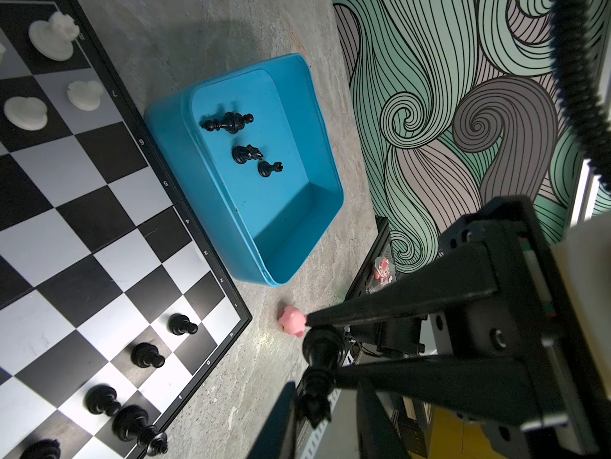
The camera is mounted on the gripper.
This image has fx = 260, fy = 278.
The arm's lateral step to align the jaws with the board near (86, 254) is 6.1 inches to the left.
The gripper-frame vertical offset from the gripper line to the board comes out to 0.1 inches up.
Only counting the approach direction, the board is forward of the fingertip plane by 3.6 inches.
